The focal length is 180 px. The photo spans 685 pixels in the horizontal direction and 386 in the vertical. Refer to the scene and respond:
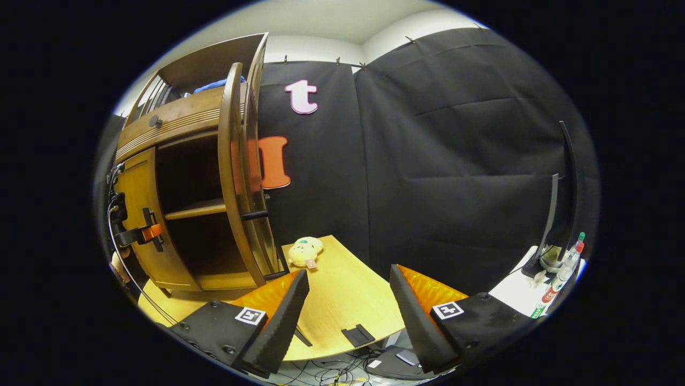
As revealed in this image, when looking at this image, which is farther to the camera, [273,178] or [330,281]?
[273,178]

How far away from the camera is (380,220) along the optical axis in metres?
1.065

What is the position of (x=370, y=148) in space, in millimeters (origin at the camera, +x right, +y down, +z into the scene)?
(172, -350, 1059)

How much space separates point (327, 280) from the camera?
23.45 inches

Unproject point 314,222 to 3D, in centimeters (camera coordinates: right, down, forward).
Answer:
(-18.8, 18.3, 108.1)

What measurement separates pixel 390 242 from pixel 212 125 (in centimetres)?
107.7

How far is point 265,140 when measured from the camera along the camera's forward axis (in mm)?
910

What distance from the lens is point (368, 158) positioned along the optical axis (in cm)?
109.0

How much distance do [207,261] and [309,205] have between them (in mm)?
711

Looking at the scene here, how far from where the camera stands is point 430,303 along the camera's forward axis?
7.4cm

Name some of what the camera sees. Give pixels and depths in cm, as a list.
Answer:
- pale wooden table (342,300): 47.4 cm

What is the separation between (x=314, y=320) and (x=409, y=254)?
69.1 centimetres

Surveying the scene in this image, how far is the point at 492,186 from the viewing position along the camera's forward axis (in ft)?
1.663

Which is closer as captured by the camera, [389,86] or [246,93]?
[246,93]

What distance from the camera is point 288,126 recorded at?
0.943 m

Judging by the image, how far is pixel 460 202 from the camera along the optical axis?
0.637 metres

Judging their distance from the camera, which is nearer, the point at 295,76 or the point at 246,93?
the point at 246,93

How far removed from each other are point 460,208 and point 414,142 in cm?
43.6
